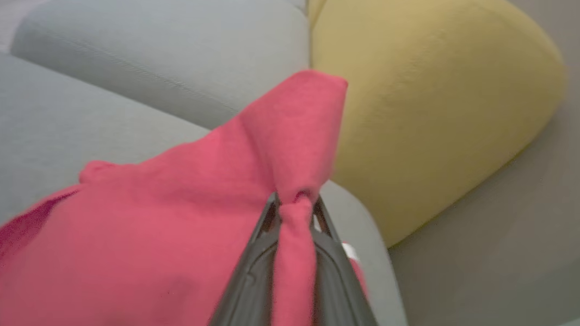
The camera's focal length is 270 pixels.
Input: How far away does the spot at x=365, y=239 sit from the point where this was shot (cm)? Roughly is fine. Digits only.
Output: 42
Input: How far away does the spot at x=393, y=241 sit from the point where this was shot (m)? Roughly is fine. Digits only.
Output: 0.64
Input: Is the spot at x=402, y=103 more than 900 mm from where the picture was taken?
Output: No
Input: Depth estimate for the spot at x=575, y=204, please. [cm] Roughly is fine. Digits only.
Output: 37
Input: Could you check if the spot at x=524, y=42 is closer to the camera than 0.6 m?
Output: Yes
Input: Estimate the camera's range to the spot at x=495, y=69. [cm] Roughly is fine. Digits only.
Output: 40
